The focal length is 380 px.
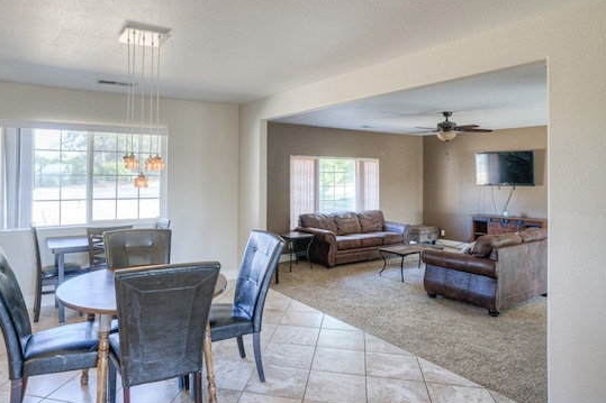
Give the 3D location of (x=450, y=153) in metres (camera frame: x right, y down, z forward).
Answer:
(3.41, -1.13, 8.93)

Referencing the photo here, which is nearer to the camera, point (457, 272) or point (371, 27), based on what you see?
point (371, 27)

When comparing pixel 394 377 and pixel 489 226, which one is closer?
pixel 394 377

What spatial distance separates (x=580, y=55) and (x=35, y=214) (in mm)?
5372

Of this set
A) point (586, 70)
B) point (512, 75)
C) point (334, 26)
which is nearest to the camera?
point (586, 70)

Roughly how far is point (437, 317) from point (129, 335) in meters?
3.37

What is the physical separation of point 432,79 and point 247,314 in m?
2.39

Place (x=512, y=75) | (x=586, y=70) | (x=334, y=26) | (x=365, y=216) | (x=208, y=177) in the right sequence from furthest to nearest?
(x=365, y=216) → (x=208, y=177) → (x=512, y=75) → (x=334, y=26) → (x=586, y=70)

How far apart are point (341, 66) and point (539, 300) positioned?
383cm

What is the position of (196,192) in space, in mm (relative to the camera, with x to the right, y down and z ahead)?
(-1555, -131, 5360)

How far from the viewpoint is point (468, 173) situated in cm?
854

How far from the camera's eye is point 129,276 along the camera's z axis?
6.02ft

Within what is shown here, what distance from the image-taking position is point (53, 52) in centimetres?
313

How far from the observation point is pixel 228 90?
4.62m

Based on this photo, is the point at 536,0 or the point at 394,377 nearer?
the point at 536,0

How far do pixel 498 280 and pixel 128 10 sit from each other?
14.1 feet

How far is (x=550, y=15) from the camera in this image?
7.97ft

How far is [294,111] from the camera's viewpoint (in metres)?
4.64

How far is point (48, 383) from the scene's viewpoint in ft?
8.76

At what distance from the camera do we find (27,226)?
4301mm

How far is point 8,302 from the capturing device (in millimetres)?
2026

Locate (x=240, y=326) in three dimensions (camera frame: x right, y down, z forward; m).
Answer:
(-0.46, 0.90, 2.71)

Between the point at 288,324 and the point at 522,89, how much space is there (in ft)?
12.6
